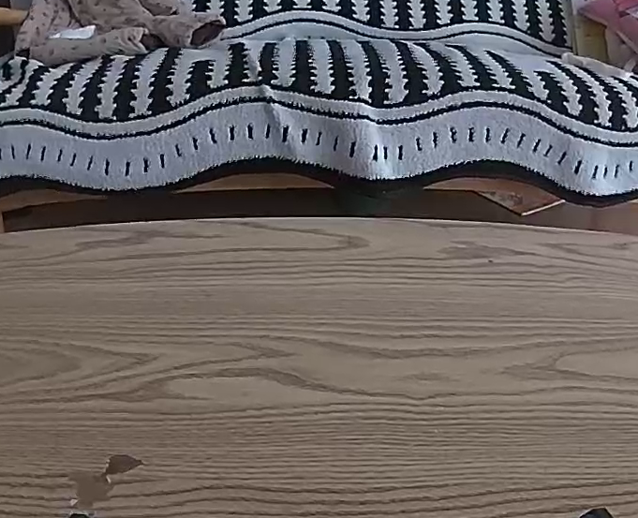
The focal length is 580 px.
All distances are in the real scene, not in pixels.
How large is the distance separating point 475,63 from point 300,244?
717 mm

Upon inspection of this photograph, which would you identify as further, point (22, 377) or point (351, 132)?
point (351, 132)

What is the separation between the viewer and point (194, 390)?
0.326 metres

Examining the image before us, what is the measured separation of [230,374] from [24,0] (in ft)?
5.485

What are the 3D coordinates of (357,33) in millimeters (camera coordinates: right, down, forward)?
(90, -561, 1342)

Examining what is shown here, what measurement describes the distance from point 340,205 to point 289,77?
0.247 metres

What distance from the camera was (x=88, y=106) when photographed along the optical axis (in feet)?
3.038

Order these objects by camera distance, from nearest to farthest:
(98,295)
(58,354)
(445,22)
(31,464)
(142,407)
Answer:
(31,464)
(142,407)
(58,354)
(98,295)
(445,22)

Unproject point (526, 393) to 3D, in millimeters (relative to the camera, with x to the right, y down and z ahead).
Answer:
(126, 79, 324)

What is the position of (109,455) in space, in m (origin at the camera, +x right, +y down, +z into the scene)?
(-0.114, 0.102, 0.281)

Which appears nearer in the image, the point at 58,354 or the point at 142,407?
the point at 142,407

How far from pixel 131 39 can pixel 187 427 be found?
97.3 centimetres

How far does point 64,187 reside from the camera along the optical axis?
3.161ft

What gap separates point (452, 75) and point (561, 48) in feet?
2.023

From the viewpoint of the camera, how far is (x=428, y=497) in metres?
0.260

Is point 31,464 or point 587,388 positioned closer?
point 31,464

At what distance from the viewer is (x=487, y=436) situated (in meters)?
0.295

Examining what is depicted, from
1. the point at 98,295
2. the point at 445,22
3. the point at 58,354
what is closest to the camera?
the point at 58,354

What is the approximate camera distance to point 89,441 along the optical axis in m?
0.289

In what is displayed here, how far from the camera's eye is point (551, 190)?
39.52 inches

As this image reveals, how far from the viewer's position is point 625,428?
297 mm

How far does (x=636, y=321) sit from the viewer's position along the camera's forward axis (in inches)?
15.44

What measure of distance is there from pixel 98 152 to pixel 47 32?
443mm
